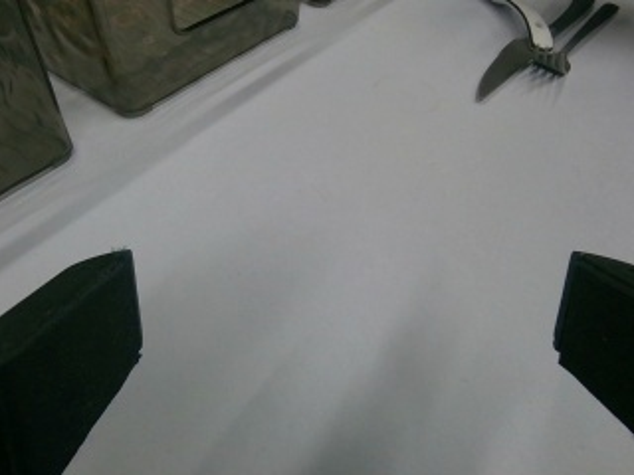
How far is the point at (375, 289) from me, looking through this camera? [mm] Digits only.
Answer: 170
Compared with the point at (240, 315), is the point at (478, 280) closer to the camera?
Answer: No
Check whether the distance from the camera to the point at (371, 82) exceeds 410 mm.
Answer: No
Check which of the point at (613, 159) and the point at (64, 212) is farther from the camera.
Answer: point at (613, 159)
